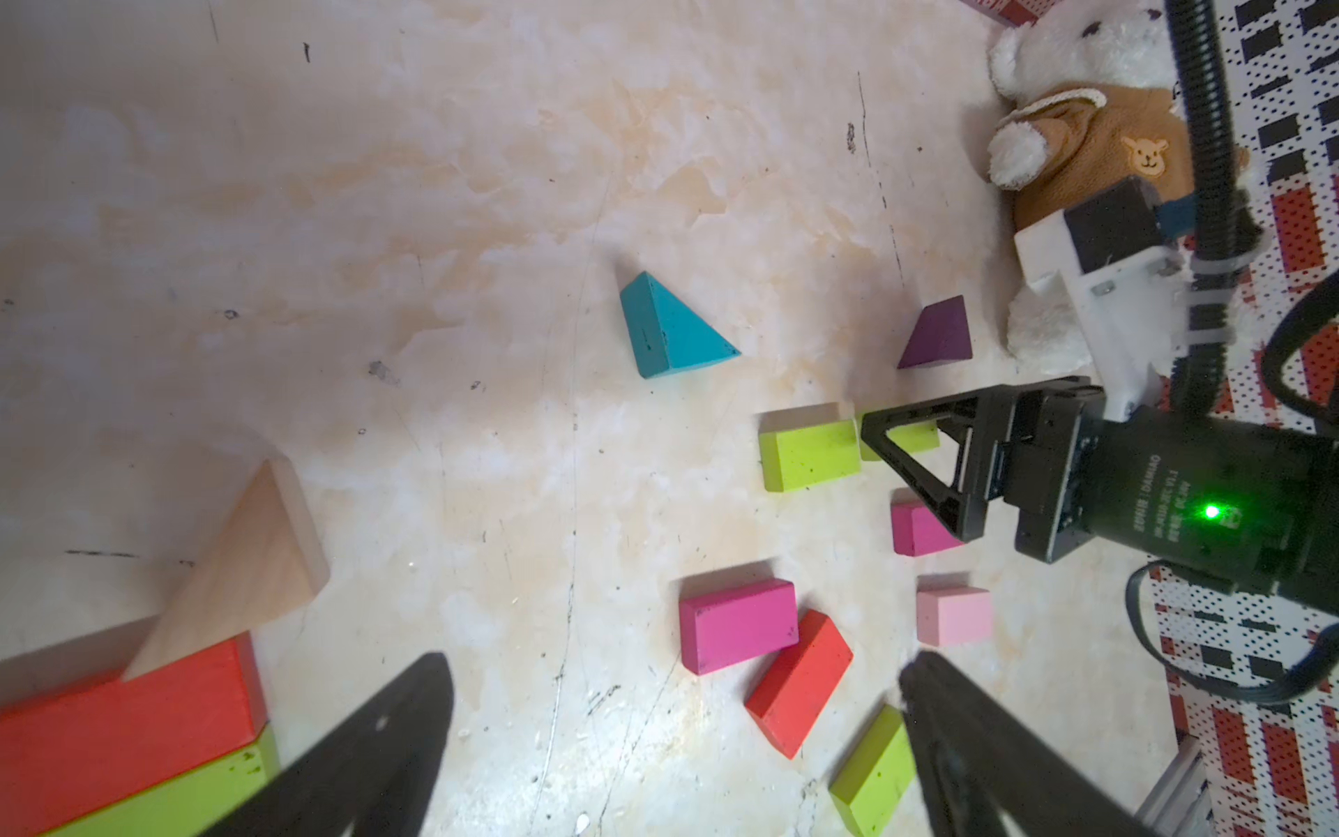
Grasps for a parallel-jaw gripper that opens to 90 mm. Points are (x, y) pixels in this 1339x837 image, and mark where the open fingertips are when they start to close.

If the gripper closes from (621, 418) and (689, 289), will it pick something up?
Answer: Yes

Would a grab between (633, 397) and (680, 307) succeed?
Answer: Yes

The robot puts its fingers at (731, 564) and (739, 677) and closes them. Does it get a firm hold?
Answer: Yes

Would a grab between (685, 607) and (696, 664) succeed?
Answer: No

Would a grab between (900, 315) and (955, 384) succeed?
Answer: Yes

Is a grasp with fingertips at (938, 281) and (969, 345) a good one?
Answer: No

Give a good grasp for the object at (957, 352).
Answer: [[911, 323], [948, 372]]

